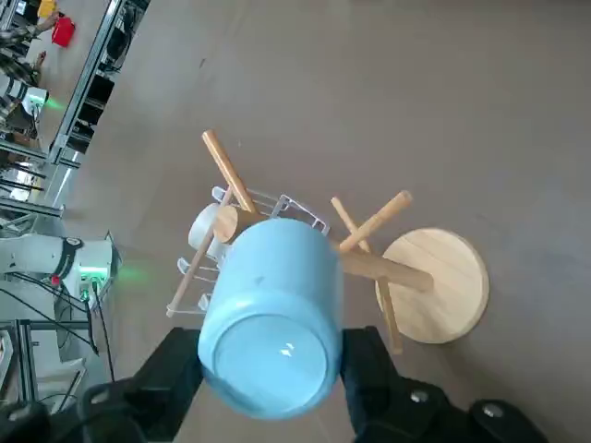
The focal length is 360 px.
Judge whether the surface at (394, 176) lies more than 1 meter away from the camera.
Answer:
No.
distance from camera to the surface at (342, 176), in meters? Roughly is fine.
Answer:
0.61 meters.
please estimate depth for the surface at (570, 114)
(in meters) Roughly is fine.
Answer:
0.41 meters.
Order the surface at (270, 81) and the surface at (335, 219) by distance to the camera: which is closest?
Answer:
The surface at (335, 219).
